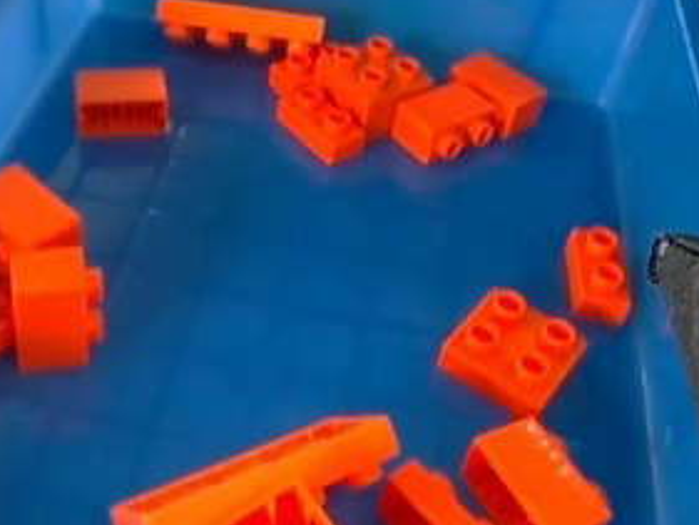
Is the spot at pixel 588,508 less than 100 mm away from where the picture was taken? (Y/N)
N
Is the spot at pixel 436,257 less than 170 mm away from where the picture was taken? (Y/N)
N
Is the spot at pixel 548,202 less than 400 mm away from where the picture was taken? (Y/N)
Y
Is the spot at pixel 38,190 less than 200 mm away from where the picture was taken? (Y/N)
N
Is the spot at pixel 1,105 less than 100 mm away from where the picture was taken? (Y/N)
N
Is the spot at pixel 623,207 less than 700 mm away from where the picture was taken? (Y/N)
Y
